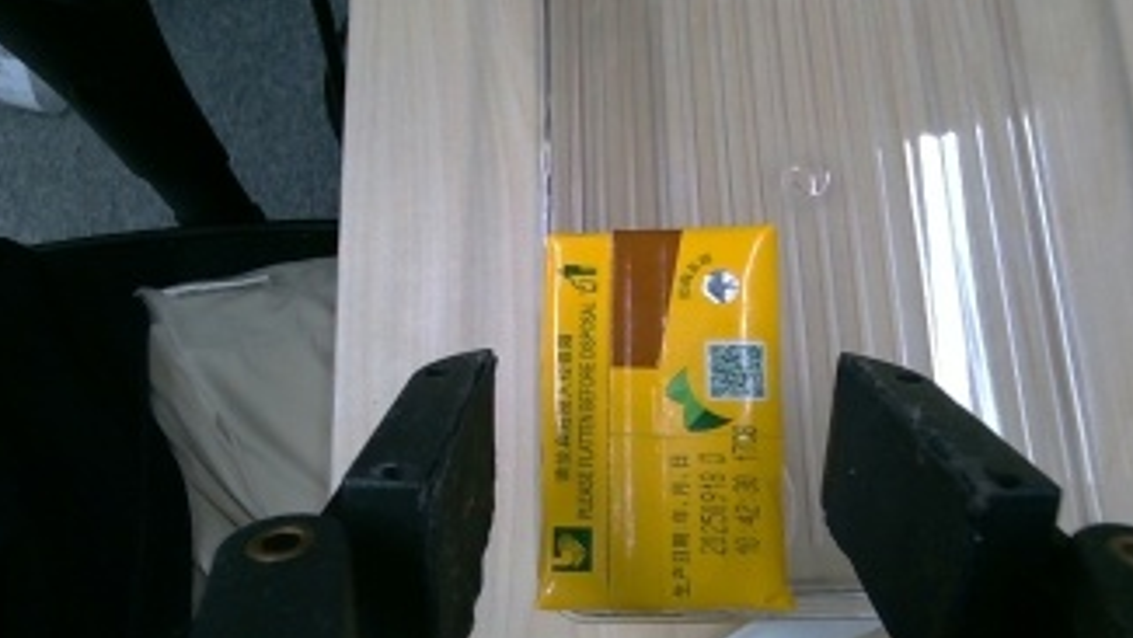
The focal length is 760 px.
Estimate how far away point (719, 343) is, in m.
0.124
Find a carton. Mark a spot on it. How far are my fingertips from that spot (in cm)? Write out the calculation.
Where the fingertips would meet: pixel (648, 396), depth ~ 11.2 cm
Carton: pixel (660, 413), depth ~ 12.2 cm
Ahead = object depth - fingertip depth = 12.2 - 11.2 = 1.0 cm
Right of the fingertips ~ 0.3 cm
Down from the fingertips ~ 0.3 cm
Total distance = sqrt(ahead**2 + right**2 + down**2) = sqrt(1.0**2 + 0.3**2 + 0.3**2) = 1.1 cm
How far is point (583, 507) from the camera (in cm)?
12.0
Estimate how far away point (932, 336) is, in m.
0.237
